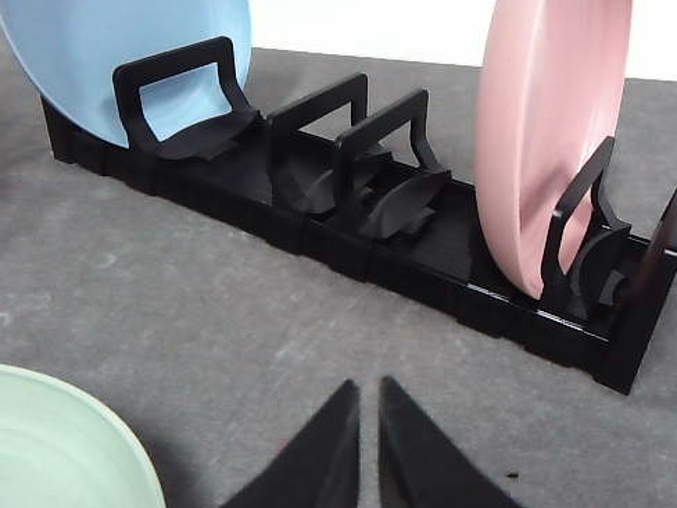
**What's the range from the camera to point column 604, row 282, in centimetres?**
About 33.4 cm from the camera.

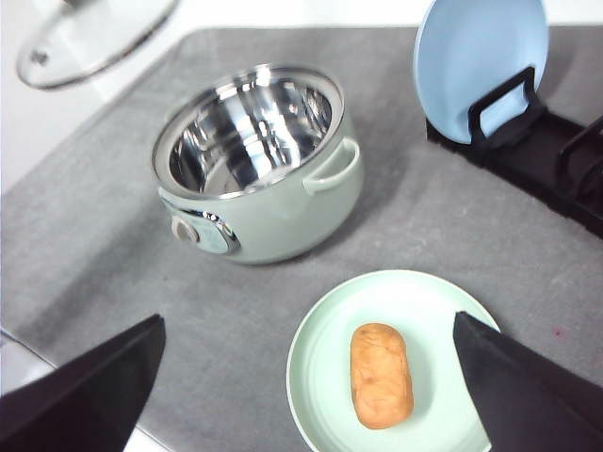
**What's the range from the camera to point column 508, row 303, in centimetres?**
About 41.9 cm from the camera.

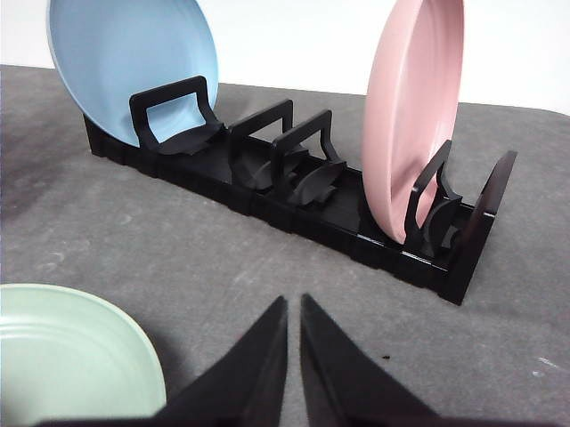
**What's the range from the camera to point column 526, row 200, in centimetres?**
About 42.6 cm from the camera.

